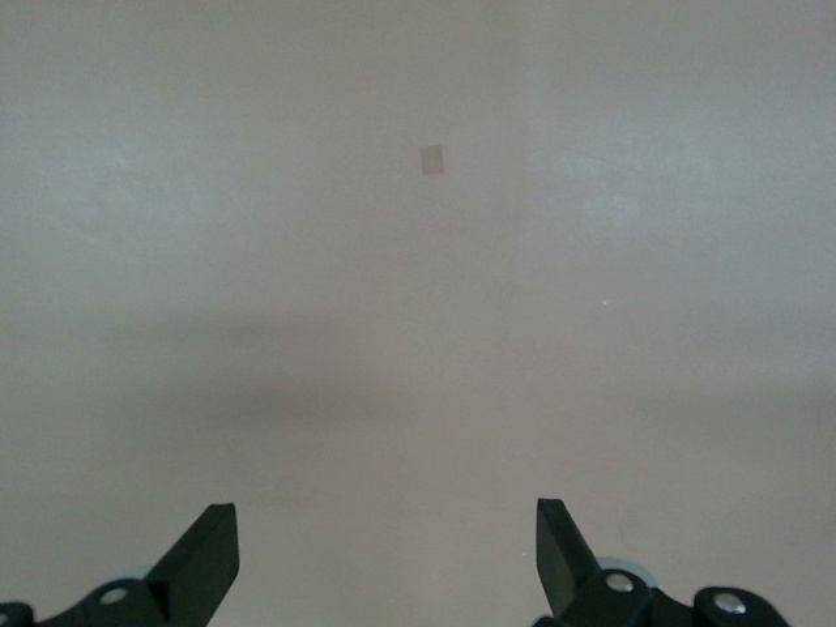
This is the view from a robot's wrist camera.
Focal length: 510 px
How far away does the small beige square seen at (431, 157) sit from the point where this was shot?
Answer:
I'd estimate 54.0cm.
